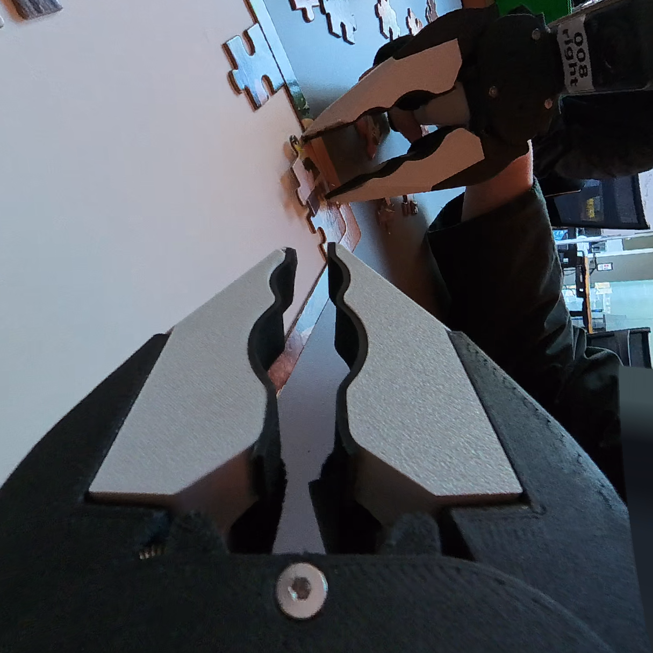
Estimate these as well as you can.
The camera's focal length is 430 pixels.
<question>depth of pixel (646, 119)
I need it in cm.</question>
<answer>96.9 cm</answer>
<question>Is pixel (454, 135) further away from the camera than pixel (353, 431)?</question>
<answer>yep</answer>
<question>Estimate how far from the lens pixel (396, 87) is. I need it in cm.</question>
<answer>23.0 cm</answer>
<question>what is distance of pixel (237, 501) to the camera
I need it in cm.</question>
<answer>7.4 cm</answer>
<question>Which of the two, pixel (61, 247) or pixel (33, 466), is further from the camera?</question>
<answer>pixel (61, 247)</answer>
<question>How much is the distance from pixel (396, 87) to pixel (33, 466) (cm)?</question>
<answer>23.9 cm</answer>
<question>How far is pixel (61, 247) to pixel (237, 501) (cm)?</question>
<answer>9.8 cm</answer>
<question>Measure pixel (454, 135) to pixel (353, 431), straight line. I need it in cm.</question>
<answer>23.0 cm</answer>
